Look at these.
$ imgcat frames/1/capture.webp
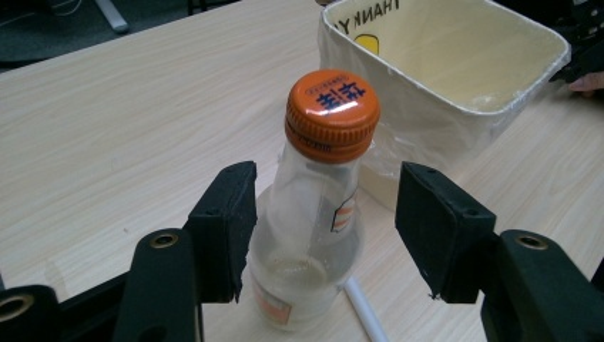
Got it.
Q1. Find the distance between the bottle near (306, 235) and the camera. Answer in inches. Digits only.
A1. 5.8

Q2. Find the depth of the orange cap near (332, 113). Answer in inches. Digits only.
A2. 4.2

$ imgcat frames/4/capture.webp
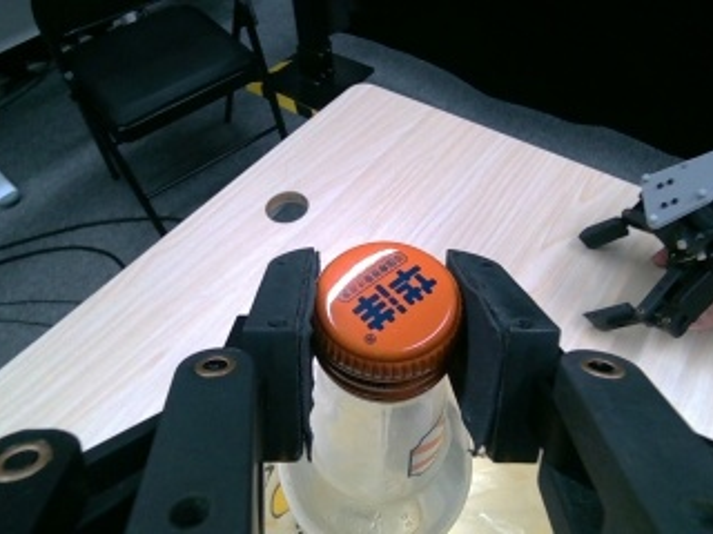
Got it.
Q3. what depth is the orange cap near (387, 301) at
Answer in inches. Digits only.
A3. 3.5

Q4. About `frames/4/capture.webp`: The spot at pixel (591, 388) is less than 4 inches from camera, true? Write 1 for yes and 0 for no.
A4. 1

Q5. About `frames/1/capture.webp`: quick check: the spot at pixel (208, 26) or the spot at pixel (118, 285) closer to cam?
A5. spot at pixel (118, 285)

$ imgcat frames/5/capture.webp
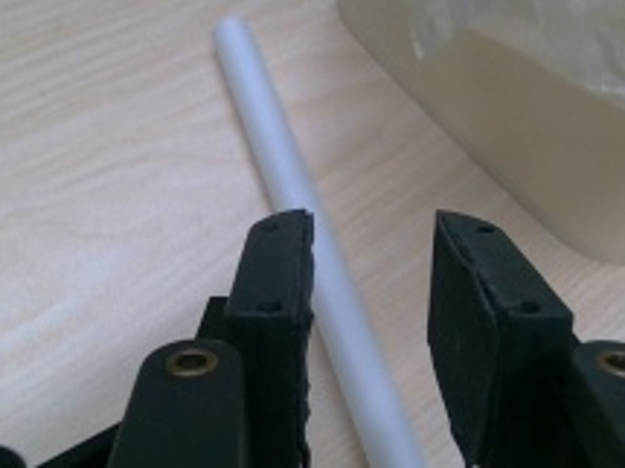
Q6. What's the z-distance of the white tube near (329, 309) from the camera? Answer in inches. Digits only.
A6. 6.3

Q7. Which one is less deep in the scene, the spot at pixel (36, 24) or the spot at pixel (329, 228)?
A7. spot at pixel (329, 228)

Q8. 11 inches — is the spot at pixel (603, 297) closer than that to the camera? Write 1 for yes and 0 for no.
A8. 1

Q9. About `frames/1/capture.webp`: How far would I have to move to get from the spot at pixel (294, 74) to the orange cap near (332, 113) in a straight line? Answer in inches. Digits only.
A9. 13.3

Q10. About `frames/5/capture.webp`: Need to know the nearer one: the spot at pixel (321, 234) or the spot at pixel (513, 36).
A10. spot at pixel (513, 36)

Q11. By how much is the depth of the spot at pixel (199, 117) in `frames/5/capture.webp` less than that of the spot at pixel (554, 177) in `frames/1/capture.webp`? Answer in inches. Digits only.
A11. 6.3

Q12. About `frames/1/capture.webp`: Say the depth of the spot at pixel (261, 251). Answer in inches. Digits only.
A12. 6.5

